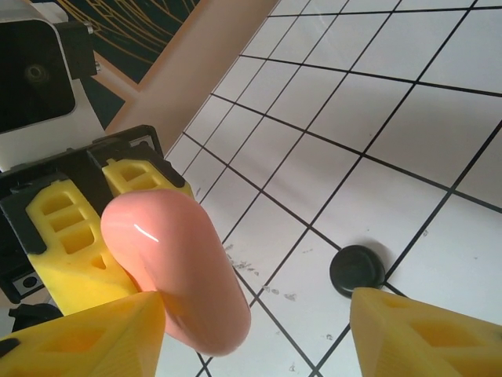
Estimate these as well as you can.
What's the fingertip-to-target distance if the target is the black rounded case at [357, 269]? Tell me briefly.
approx 21.0 centimeters

